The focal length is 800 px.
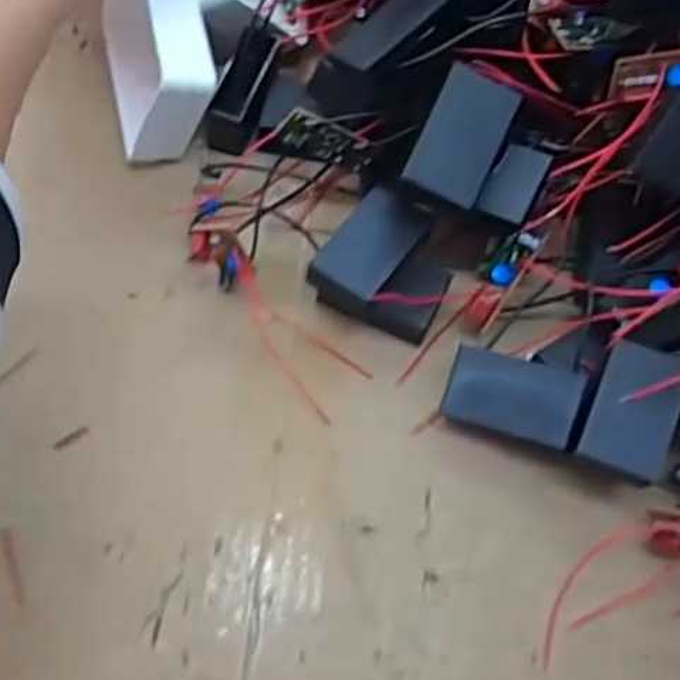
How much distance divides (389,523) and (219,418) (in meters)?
0.08

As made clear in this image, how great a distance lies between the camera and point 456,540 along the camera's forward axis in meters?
0.32

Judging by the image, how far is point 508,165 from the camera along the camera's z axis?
32.5 cm

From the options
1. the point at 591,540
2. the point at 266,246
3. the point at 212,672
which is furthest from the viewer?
the point at 266,246

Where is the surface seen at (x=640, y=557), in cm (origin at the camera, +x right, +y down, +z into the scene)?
(11.1, 8.2, 31.6)

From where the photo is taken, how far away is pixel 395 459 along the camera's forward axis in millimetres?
326

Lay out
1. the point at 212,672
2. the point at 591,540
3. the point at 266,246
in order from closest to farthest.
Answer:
the point at 212,672 → the point at 591,540 → the point at 266,246

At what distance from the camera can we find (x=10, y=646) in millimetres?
281

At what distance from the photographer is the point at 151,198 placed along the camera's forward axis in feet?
1.19

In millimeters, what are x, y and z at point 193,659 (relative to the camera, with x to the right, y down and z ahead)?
(-55, 119, 287)

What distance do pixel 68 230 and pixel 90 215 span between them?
0.040 ft

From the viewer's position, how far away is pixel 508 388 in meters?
0.32

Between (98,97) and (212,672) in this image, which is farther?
(98,97)

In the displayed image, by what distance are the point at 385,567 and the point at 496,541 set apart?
0.146 ft

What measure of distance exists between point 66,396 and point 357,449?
0.12 meters

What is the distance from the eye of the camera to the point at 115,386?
328mm

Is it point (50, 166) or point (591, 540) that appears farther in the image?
point (50, 166)

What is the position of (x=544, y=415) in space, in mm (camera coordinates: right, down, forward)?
(74, 29, 310)

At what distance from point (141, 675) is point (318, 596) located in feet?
0.24

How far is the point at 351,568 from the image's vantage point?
12.07 inches

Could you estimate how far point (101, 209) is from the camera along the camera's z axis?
0.36m

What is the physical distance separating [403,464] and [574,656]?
3.62 inches

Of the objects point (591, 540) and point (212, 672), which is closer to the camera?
point (212, 672)
